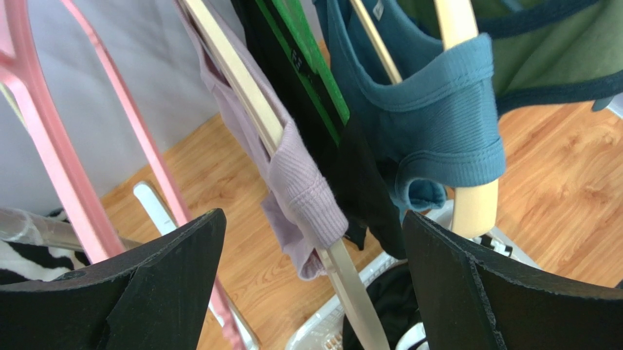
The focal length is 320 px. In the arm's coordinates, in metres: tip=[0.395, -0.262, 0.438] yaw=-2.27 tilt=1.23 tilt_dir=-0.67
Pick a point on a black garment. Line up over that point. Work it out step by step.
Black garment: pixel (365, 182)
Spot straight below the gripper: (317, 225)
Error right in the picture ~ 0.028 m
Error up in the picture ~ 0.033 m
Picture right, in the arm's axes = (cos(yaw), sin(yaw)) = (cos(-2.27), sin(-2.27)) = (-0.644, -0.765)
Picture up, in the arm's axes = (-sin(yaw), cos(yaw)) = (0.765, -0.644)
Move = error right * picture right + error up * picture up = 0.028 * (-0.644, -0.765) + 0.033 * (0.765, -0.644) = (0.007, -0.043) m
Target = tip + move = (0.395, -0.262) + (0.007, -0.043) = (0.402, -0.305) m
Length of the move = sqrt(0.007**2 + (-0.043)**2) = 0.044 m
Lined up already (within 0.02 m)? 0.044 >= 0.02, so no
